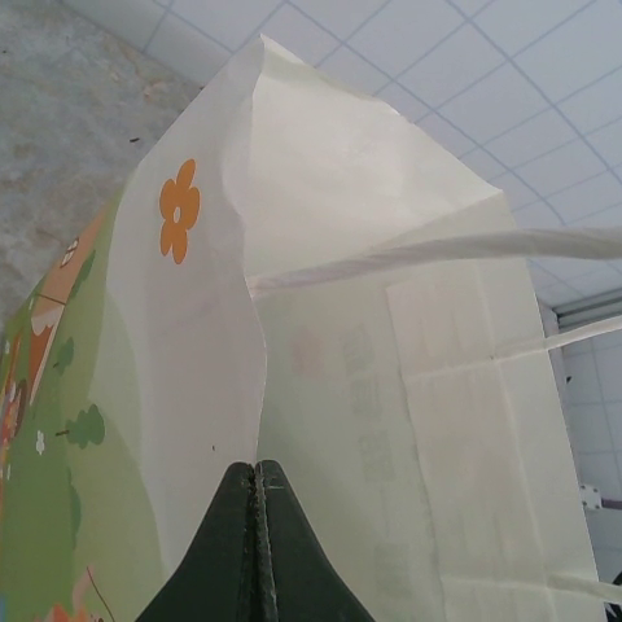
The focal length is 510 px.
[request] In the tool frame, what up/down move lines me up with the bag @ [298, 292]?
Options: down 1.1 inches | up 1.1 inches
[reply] down 1.1 inches
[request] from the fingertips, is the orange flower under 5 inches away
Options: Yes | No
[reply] Yes
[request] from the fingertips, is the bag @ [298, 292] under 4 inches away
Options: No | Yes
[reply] No
